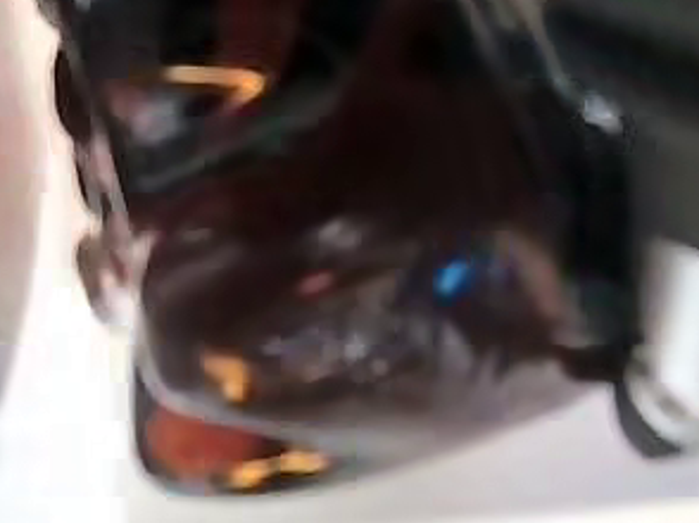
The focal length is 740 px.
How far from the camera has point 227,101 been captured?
0.086 metres

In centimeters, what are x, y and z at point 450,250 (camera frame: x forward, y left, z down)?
(7.9, -1.0, -0.1)

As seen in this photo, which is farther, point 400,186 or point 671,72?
point 400,186

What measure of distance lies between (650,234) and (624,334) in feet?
0.046

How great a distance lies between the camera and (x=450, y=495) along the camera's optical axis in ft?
0.555

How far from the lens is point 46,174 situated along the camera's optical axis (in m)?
0.153

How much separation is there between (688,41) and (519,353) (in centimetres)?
3.7

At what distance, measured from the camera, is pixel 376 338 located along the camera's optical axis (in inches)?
3.17

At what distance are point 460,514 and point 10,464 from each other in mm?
100

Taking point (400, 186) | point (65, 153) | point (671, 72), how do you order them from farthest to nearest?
point (65, 153) → point (400, 186) → point (671, 72)

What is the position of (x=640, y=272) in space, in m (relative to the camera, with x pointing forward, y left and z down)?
(0.079, -0.030, 0.001)

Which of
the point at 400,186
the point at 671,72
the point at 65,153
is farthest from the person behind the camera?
the point at 65,153

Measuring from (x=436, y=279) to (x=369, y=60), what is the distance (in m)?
0.027

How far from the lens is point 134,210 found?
0.272ft

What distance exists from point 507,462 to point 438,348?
96 millimetres

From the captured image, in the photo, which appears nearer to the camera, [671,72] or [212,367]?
[671,72]

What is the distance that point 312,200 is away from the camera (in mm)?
81

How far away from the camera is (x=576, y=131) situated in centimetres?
8.3

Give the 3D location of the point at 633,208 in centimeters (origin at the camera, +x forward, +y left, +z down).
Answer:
(7.6, -2.8, -0.5)

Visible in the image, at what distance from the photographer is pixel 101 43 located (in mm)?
91

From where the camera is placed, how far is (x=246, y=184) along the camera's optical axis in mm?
82
